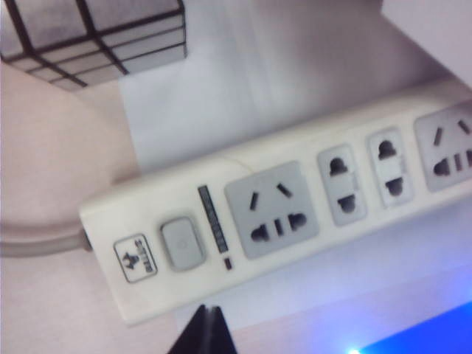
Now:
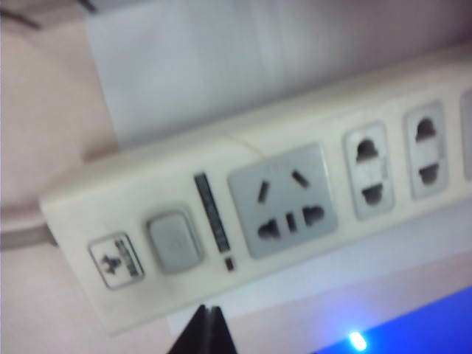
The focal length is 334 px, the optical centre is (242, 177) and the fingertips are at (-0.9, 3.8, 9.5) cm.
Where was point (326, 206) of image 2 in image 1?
[307, 214]
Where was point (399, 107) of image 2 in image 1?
[361, 132]
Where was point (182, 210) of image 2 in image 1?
[188, 216]
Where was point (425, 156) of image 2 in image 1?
[389, 171]
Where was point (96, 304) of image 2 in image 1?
[117, 296]
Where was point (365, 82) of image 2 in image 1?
[335, 116]
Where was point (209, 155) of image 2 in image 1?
[209, 172]
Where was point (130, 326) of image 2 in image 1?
[145, 319]
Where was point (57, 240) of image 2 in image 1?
[90, 239]
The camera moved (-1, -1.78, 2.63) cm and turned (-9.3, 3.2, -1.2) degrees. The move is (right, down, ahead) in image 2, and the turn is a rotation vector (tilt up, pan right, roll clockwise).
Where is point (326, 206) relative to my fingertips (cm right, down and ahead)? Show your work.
Same point in image 1: (307, 214)
Lens distortion: small
With the camera's turn undone = (307, 214) rotated by (9.3, -3.2, 1.2) degrees = (287, 161)
Disparity in y = 161 − 206 = -45 px
Pixels from centre = 161 − 177 = -16 px
Depth = (focal length × move down − pixels from centre × move ahead) ÷ disparity = (334 × (-1.78) − (-16) × 2.63) ÷ (-45) = (-594.52 − (-42.08)) ÷ (-45) = -552.44 ÷ (-45) = 12.3 cm
Right of the camera = (x − centre x) × depth ÷ focal length = (326 − 242) × 12.3 ÷ 334 = 3.1 cm
Down from the camera = (y − centre y) × depth ÷ focal length = (206 − 177) × 12.3 ÷ 334 = 1.1 cm
From the fingertips = (right, down, depth) − fingertips = (3.1, 1.1, 12.3) − (-0.9, 3.8, 9.5) = (4.0, -2.7, 2.8) cm
Between the fingers? no
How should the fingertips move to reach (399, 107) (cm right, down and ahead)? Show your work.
Same point in image 1: (361, 132)
Lens distortion: small
With the camera's turn undone = (361, 132) rotated by (9.3, -3.2, 1.2) degrees = (346, 79)
Disparity in x = 346 − 399 = -53 px
Pixels from centre = 346 − 242 = 104 px
Depth = (focal length × move right − pixels from centre × move ahead) ÷ disparity = (334 × (-1) − 104 × 2.63) ÷ (-53) = (-334 − 273.52) ÷ (-53) = -607.52 ÷ (-53) = 11.5 cm
Right of the camera = (x − centre x) × depth ÷ focal length = (399 − 242) × 11.5 ÷ 334 = 5.4 cm
Down from the camera = (y − centre y) × depth ÷ focal length = (107 − 177) × 11.5 ÷ 334 = -2.4 cm
From the fingertips = (right, down, depth) − fingertips = (5.4, -2.4, 11.5) − (-0.9, 3.8, 9.5) = (6.3, -6.2, 2.0) cm
Between the fingers? no
